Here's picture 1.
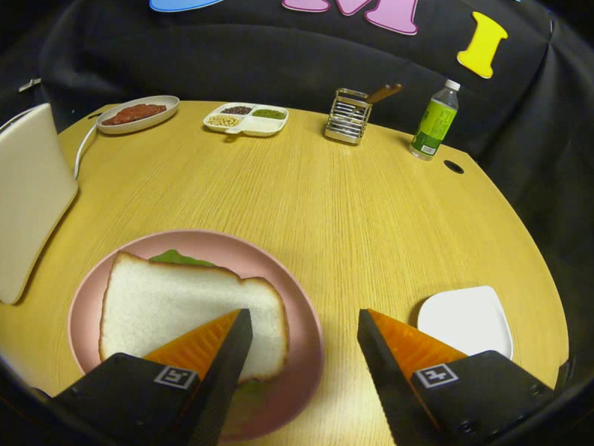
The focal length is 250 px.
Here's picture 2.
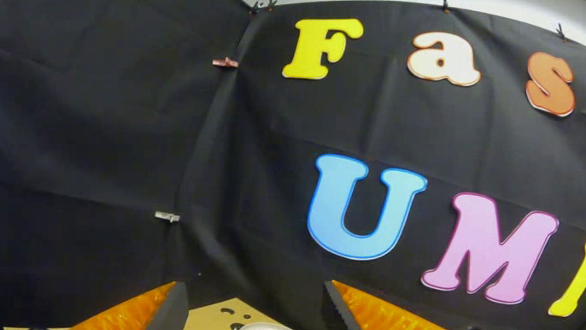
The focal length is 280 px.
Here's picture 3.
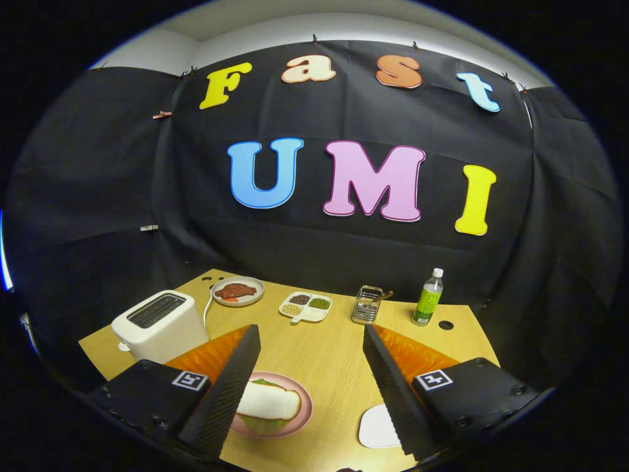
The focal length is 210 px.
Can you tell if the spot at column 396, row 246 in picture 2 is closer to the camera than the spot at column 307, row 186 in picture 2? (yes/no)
yes

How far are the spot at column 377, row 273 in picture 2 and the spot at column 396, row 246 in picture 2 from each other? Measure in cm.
9.9 centimetres

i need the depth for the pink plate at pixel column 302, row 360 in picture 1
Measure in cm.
14.8 centimetres

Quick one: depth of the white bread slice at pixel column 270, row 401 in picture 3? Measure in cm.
26.5 centimetres

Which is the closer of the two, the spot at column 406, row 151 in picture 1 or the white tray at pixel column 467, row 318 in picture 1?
the white tray at pixel column 467, row 318 in picture 1

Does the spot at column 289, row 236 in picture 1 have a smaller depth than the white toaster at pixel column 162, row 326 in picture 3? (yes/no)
yes

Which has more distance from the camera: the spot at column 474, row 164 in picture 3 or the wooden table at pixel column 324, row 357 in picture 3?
the spot at column 474, row 164 in picture 3

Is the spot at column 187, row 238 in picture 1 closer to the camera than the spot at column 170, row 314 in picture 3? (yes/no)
yes

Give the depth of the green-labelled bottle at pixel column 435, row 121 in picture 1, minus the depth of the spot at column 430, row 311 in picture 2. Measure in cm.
-18.9 centimetres

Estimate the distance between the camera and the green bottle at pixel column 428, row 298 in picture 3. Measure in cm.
52.1 centimetres

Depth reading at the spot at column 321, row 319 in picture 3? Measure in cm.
58.0 centimetres

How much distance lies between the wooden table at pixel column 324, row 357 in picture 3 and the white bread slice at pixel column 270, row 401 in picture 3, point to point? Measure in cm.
19.8 centimetres

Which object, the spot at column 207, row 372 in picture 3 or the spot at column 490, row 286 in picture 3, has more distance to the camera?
the spot at column 490, row 286 in picture 3

